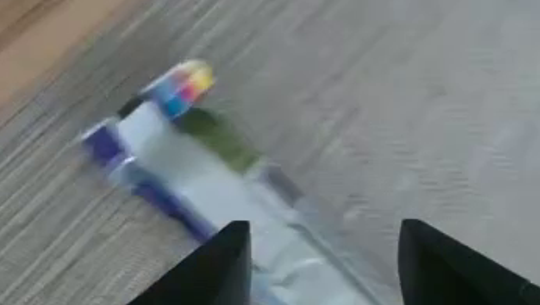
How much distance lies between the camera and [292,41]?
16.5cm

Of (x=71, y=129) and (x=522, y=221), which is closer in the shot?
(x=71, y=129)

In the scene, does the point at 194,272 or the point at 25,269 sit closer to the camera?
the point at 194,272

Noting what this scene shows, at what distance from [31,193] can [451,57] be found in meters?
0.151

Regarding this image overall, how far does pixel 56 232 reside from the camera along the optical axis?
133 mm

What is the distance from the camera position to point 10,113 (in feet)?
0.421

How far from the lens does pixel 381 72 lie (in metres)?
0.179

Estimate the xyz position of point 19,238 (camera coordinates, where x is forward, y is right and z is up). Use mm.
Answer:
(130, -64, -22)

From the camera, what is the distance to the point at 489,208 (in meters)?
0.190

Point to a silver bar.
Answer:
(281, 243)

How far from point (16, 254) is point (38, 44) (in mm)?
53

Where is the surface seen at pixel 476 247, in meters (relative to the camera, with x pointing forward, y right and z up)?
(0.188, 0.077, -0.036)

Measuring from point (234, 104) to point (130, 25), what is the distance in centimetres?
3.8

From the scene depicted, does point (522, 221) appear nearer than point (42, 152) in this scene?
No

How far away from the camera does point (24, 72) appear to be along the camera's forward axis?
0.124 meters

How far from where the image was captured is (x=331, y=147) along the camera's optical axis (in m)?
0.166

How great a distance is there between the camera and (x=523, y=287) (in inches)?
2.82

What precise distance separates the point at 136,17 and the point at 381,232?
10.4cm
